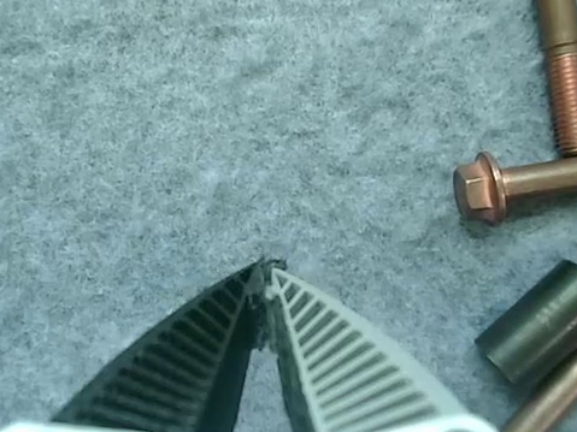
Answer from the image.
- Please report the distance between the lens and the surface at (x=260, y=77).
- approx. 168 millimeters
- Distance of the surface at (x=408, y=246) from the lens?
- approx. 161 millimeters
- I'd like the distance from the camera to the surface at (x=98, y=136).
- approx. 177 millimeters
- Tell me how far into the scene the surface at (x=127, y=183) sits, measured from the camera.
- approx. 175 millimeters
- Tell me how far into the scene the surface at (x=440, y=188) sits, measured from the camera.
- approx. 160 millimeters
